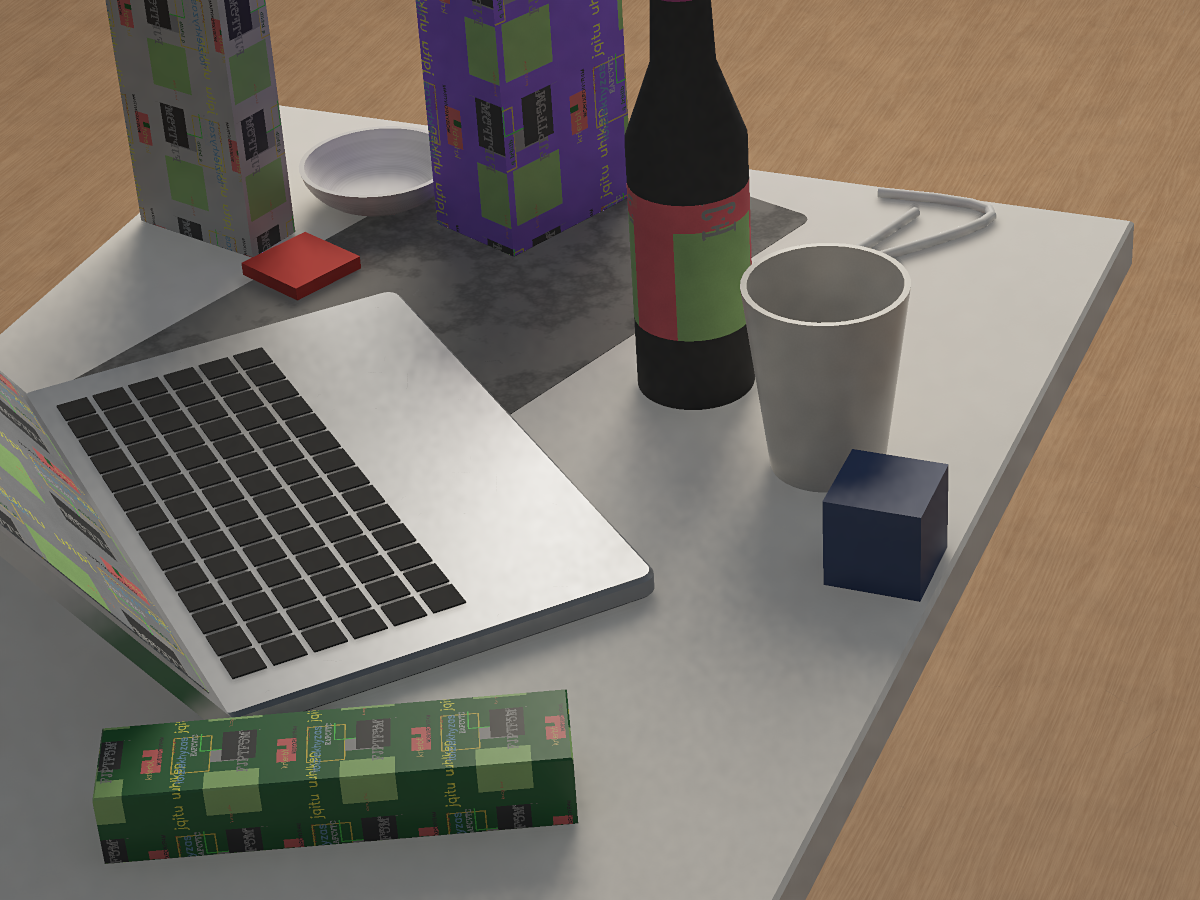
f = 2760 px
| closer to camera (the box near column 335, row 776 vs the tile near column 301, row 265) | The box. |
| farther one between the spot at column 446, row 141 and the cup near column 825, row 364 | The spot at column 446, row 141. |
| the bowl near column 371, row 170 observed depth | 5 feet. |
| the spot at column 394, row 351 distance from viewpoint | 5 feet. |
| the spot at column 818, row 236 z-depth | 5 feet. |
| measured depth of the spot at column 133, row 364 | 5 feet. |
